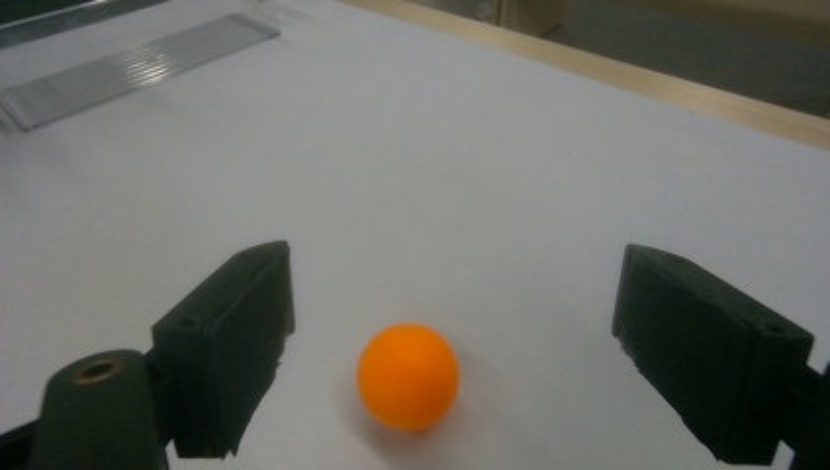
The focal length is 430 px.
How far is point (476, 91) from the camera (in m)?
0.368
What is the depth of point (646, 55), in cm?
179.4
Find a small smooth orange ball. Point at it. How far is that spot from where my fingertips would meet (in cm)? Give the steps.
Where the fingertips would meet: pixel (447, 259), depth ≈ 11.2 cm
Small smooth orange ball: pixel (408, 367), depth ≈ 15.9 cm
Forward = object depth − fingertip depth = 15.9 − 11.2 = 4.7 cm
Right of the fingertips ≈ -1.1 cm
Down from the fingertips ≈ 4.3 cm
Total distance = √(forward² + right² + down²) = √(4.7² + (-1.1)² + 4.3²) = 6.5 cm
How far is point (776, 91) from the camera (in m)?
1.435
